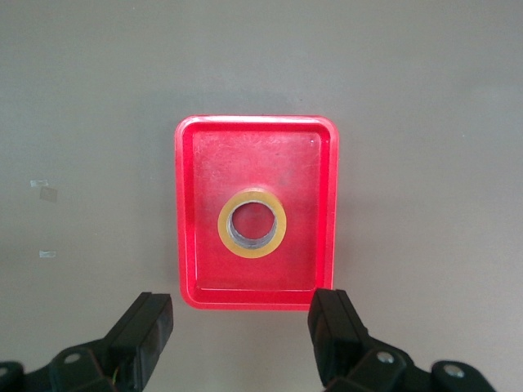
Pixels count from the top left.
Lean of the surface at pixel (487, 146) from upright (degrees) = 90
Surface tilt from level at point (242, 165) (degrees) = 1
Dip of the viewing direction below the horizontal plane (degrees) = 81
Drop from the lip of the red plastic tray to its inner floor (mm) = 47
